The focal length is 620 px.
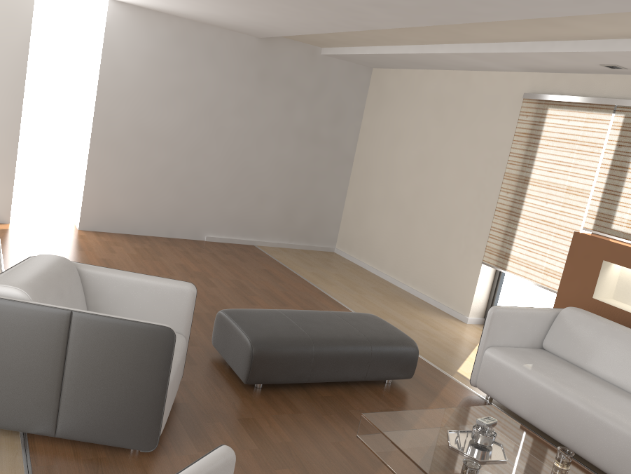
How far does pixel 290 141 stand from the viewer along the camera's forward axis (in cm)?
788

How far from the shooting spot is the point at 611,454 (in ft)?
11.5

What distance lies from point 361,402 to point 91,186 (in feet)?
14.2

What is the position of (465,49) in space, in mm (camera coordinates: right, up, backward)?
(1325, 1657, -5520)

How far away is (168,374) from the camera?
277cm

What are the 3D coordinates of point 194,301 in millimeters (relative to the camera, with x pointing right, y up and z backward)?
(-676, -361, -3449)

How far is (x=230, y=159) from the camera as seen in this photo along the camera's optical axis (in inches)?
297

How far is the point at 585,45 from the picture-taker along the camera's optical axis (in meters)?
4.45

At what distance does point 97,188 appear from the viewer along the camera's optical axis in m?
6.90

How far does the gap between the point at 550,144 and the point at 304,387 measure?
10.6 ft

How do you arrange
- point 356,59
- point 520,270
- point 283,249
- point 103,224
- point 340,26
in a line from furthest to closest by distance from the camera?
1. point 283,249
2. point 356,59
3. point 103,224
4. point 520,270
5. point 340,26

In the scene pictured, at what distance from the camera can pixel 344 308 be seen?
5950 millimetres

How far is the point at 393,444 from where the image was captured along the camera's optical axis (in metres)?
2.87

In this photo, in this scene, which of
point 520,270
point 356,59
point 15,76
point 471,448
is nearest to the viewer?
point 471,448

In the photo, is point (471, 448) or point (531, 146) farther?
point (531, 146)

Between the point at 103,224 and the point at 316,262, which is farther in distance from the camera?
the point at 316,262

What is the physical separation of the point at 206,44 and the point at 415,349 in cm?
451

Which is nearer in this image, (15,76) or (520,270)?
(520,270)

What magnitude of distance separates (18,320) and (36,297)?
5.3 inches

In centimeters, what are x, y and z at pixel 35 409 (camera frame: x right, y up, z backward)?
(-125, -77, -275)

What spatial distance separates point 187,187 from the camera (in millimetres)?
7386

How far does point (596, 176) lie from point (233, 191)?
13.5 ft

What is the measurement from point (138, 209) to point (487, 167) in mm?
3905
